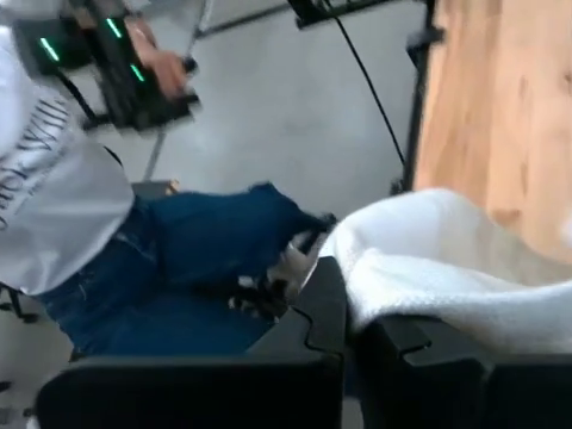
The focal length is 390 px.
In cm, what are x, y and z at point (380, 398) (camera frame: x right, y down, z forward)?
(1.7, 3.4, 6.9)

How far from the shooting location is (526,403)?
33 millimetres

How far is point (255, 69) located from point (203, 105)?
1.291 ft

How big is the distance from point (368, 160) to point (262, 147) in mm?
581

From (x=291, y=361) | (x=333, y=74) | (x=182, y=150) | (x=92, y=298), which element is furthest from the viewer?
(x=182, y=150)

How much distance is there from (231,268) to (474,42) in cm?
61.8

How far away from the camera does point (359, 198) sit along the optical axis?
1.474 meters

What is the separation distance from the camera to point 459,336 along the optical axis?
0.203 feet

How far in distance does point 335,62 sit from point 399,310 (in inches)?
71.70

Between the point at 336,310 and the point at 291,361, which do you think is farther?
the point at 336,310

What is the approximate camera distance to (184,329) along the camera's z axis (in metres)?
0.788

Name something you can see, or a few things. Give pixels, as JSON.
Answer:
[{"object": "person", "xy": [39, 166]}]

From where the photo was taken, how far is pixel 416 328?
0.211ft

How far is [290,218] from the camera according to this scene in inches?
34.16

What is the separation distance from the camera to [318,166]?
1.627 meters

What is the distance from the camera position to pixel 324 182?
1586mm

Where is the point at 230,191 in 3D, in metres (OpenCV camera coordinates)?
(-0.269, -0.114, 1.896)

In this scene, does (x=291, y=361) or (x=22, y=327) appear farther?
(x=22, y=327)
